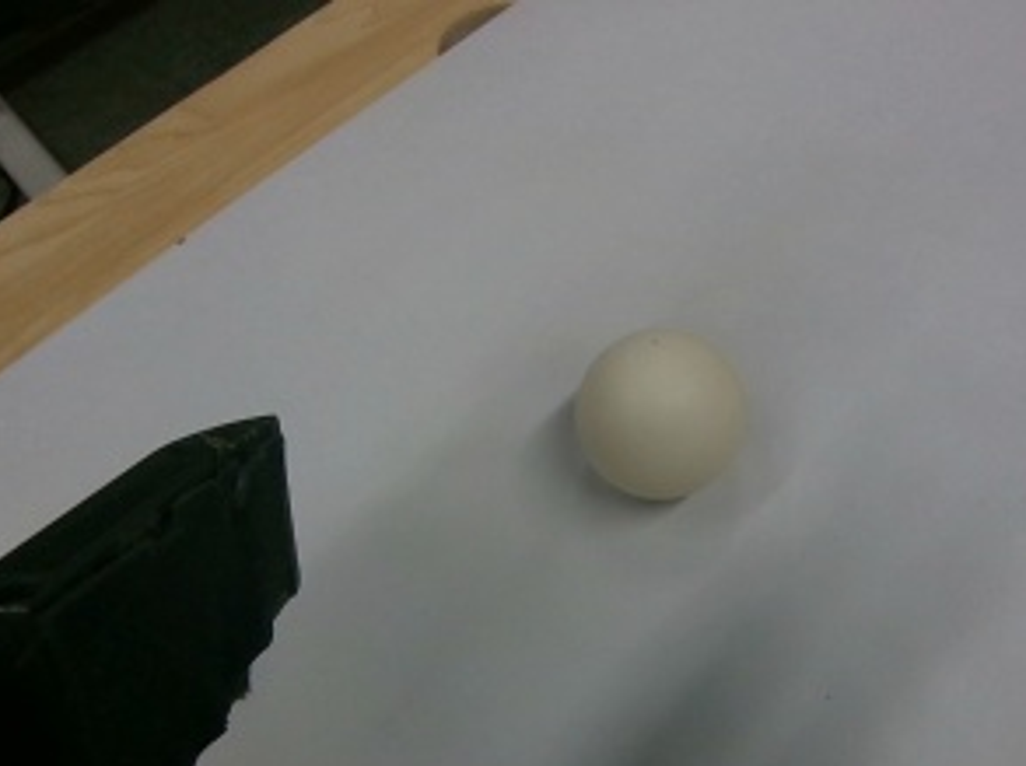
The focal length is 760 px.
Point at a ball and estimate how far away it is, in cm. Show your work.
Pixel: (660, 417)
Opposite edges: (598, 356), (720, 477)
Apparent size = sqrt((720 - 598)**2 + (477 - 356)**2) = 172 px
Physical size ~ 4.0 cm
Depth = focal length * physical size / apparent size = 760 * 4.0 / 172 = 17.7 cm
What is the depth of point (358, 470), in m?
0.20
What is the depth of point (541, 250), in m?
0.23
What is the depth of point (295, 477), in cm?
20.6
